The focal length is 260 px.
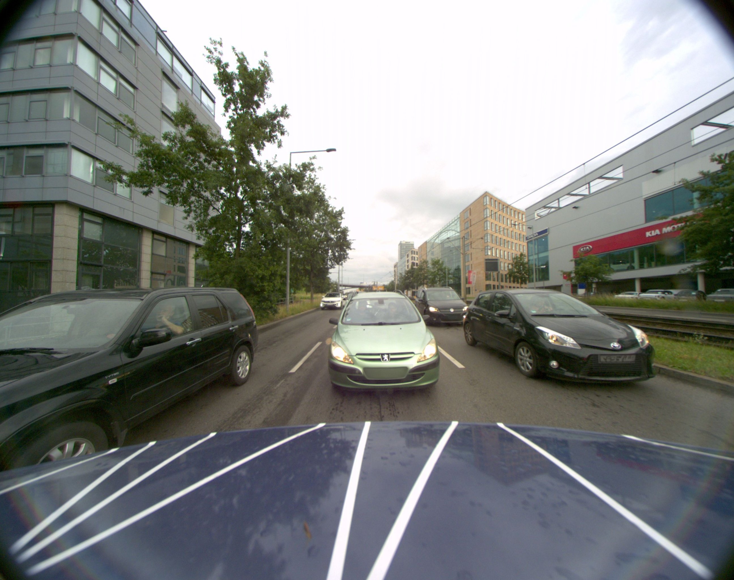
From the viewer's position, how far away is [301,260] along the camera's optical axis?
25.8 m

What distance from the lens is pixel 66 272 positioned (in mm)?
15224

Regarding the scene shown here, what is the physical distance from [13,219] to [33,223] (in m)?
1.37

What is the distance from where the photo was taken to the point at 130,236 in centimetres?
1933

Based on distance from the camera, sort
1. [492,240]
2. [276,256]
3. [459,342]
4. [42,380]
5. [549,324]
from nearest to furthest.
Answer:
[42,380]
[549,324]
[459,342]
[276,256]
[492,240]

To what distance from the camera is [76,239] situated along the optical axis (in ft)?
51.5

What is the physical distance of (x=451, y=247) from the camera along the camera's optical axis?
96.1 feet

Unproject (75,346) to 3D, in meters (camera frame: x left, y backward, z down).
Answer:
(3.58, -3.15, 0.66)

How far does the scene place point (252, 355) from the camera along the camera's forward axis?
16.1 feet

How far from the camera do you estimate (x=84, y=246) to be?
16.3 m

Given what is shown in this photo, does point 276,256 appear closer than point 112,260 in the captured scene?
Yes

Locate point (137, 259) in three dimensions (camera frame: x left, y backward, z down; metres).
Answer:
(17.78, -19.82, -2.57)

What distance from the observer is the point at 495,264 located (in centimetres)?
4569

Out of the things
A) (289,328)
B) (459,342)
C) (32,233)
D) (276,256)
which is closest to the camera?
(459,342)

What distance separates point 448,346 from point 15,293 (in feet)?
80.9

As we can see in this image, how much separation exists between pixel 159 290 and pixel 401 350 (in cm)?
2642

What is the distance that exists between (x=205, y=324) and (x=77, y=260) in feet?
64.9

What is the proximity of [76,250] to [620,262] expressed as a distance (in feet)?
231

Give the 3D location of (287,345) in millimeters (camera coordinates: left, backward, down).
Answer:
(2599, -8258, 1675)

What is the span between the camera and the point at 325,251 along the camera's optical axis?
30.2 meters

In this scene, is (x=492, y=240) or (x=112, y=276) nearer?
(x=112, y=276)

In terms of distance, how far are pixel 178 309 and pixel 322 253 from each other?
24.6 metres

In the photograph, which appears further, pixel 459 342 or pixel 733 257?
pixel 733 257
